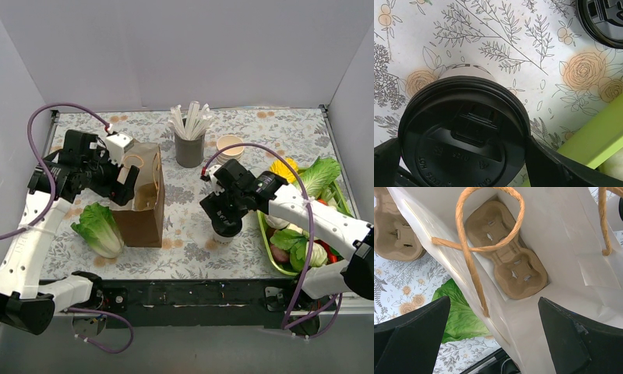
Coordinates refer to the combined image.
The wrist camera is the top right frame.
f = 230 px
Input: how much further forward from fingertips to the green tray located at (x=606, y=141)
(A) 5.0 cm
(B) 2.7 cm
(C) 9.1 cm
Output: (B)
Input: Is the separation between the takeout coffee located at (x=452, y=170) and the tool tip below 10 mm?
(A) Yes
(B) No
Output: (B)
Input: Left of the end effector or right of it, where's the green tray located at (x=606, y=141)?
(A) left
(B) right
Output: (B)
